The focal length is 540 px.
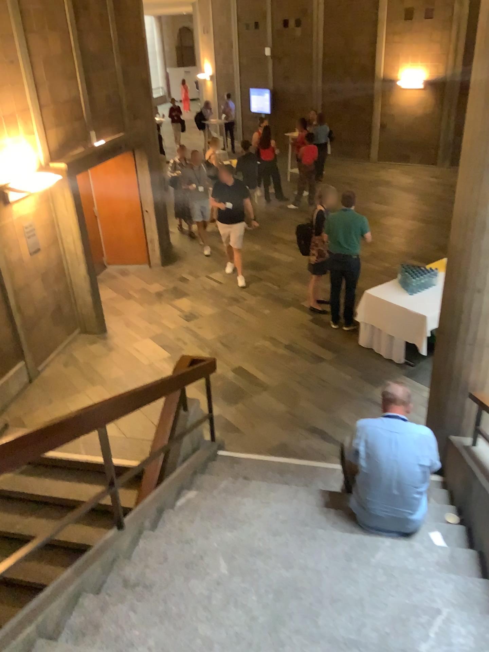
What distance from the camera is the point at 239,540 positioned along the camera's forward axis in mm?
3197

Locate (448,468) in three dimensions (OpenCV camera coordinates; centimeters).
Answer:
(158, 116, 417)

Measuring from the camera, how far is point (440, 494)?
3.73 m

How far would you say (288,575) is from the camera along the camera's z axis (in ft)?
9.14

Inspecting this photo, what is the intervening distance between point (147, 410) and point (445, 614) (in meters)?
1.80

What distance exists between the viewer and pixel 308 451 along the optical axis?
4.72m

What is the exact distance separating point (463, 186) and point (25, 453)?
3199mm

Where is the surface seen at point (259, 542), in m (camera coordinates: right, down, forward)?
(0.10, 1.31, 3.17)

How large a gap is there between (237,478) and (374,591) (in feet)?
5.55

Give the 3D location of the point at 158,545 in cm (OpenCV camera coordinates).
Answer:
(-49, 129, 308)

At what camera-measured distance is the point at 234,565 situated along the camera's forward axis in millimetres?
2887

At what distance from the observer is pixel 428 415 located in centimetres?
441

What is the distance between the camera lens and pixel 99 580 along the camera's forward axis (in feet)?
8.47

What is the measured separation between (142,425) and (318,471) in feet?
6.08

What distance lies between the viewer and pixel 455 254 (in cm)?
385

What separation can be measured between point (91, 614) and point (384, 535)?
174 centimetres

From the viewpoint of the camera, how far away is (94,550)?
9.00ft
